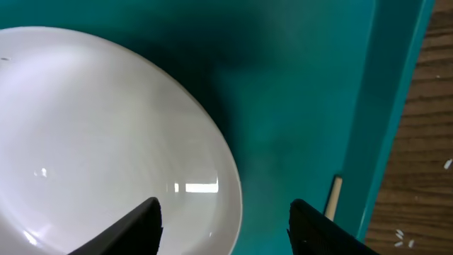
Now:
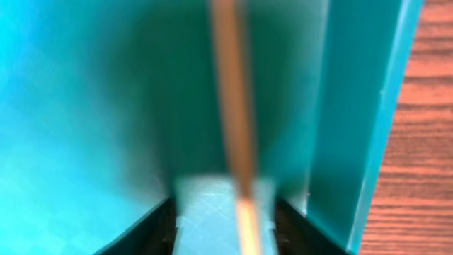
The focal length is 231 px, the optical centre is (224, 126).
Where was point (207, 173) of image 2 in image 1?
out of view
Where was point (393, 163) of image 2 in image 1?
out of view
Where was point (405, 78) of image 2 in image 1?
[370, 229]
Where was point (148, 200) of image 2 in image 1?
out of view
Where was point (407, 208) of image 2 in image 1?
out of view
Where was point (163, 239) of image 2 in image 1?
on the gripper
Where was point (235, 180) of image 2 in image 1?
out of view
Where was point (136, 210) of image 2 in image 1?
out of view
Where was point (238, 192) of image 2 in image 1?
out of view
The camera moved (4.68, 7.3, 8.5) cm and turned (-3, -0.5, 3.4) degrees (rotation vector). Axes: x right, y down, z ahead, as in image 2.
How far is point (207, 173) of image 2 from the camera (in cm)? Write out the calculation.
Match in image 1: out of view, so can't triangulate
Depth by eye ~ 8.9 cm
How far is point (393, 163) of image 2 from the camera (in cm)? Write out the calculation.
Match in image 1: out of view, so can't triangulate
Depth by eye ~ 8.9 cm
